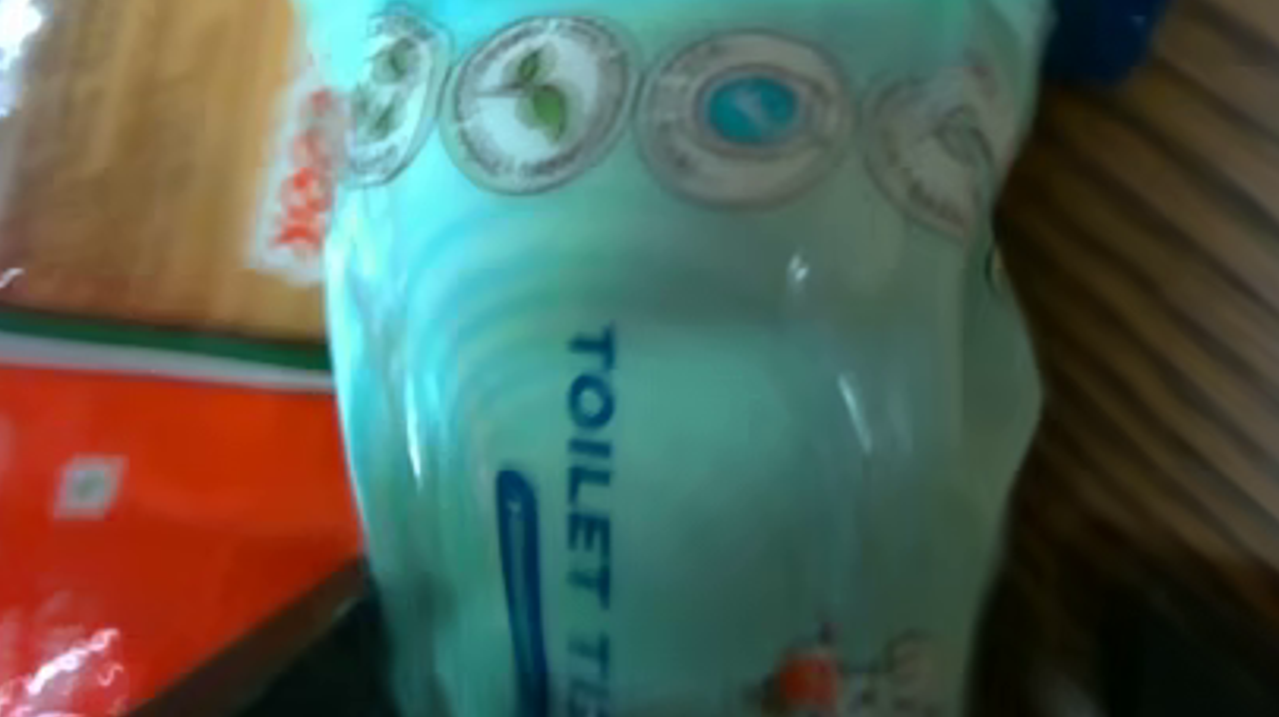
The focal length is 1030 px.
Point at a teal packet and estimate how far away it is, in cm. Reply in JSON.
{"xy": [680, 55], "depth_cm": 7.2}
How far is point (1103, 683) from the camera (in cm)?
9.3
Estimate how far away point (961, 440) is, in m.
0.07
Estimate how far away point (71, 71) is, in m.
0.09
